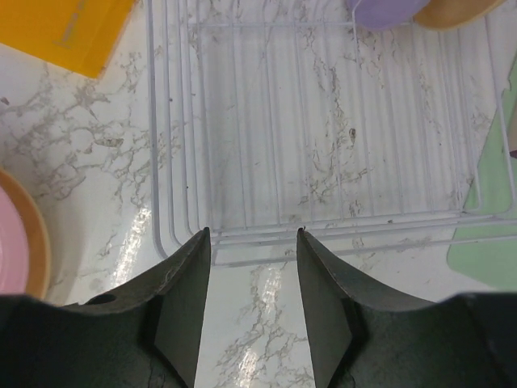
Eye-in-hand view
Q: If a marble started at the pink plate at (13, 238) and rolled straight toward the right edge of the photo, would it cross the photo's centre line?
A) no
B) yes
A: B)
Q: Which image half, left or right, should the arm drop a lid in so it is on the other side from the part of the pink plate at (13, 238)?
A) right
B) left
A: A)
